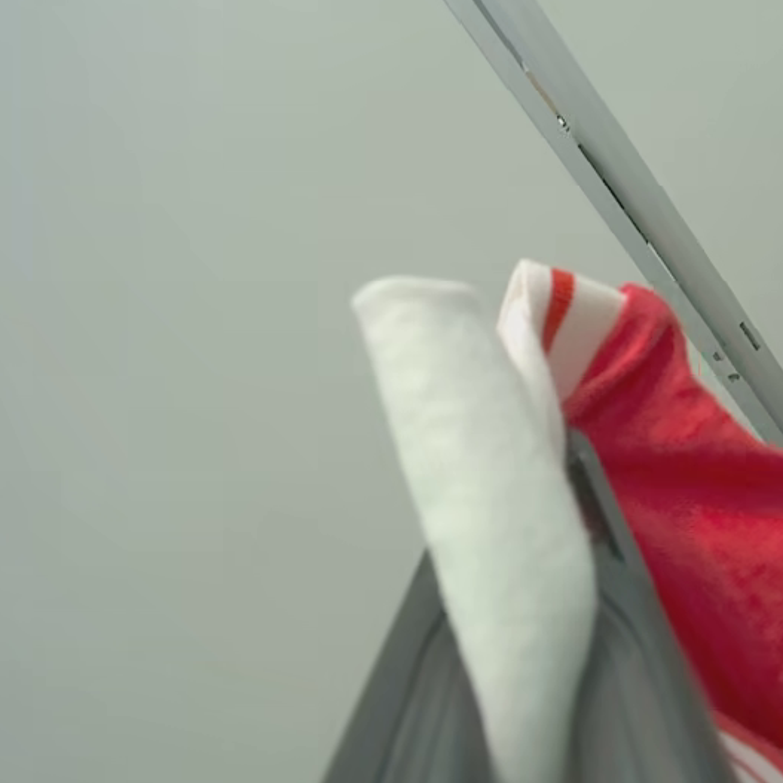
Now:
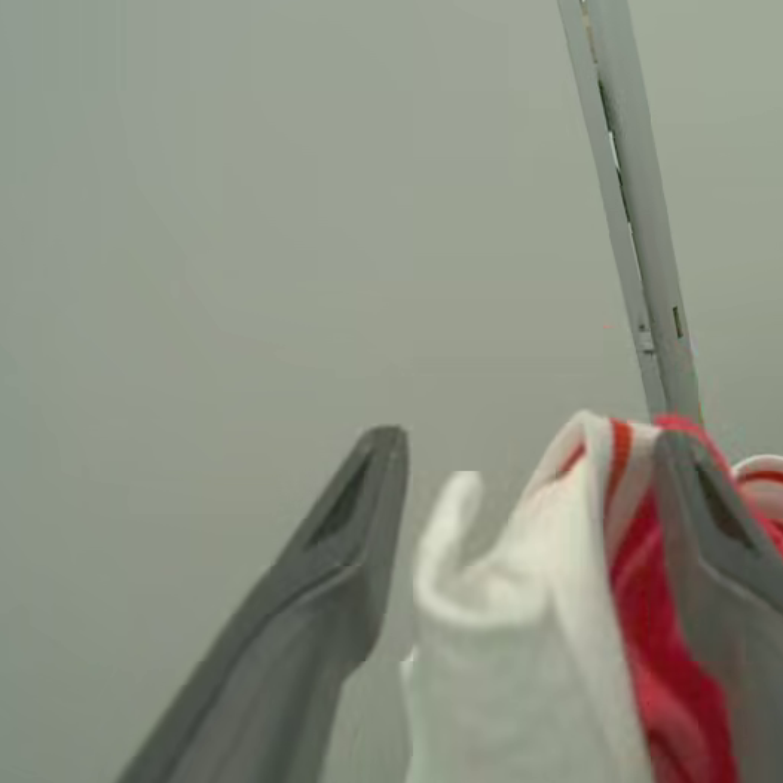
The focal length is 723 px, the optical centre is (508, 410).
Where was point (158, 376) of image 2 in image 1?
[295, 614]
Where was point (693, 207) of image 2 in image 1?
[716, 219]
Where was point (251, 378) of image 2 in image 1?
[378, 576]
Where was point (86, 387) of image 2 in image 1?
[236, 653]
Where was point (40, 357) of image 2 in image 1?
[186, 645]
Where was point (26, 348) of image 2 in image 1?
[171, 643]
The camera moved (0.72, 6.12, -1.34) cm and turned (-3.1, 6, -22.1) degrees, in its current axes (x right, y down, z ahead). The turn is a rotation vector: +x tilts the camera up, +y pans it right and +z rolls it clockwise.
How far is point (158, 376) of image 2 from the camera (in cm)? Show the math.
Same point in image 1: (295, 614)
Lens distortion: small
With the camera's turn undone = (295, 614) rotated by (3.1, -6, 22.1) degrees = (158, 469)
Disparity in y = 469 - 376 = 93 px
Pixels from centre = 469 - 410 = 59 px
Depth = (focal length · move down - pixels from centre · move ahead) / disparity = (723 · 6.12 - 59 · (-1.34)) / 93 = (4424.76 - (-79.06)) / 93 = 4503.82 / 93 = 48.4 cm
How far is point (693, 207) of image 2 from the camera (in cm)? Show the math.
Same point in image 1: (716, 219)
Lens distortion: small
With the camera's turn undone = (716, 219) rotated by (3.1, -6, 22.1) degrees = (702, 261)
Disparity in y = 261 - 207 = 54 px
Pixels from centre = 261 - 410 = -149 px
Depth = (focal length · move down - pixels from centre · move ahead) / disparity = (723 · 6.12 - (-149) · (-1.34)) / 54 = (4424.76 - 199.66) / 54 = 4225.1 / 54 = 78.2 cm
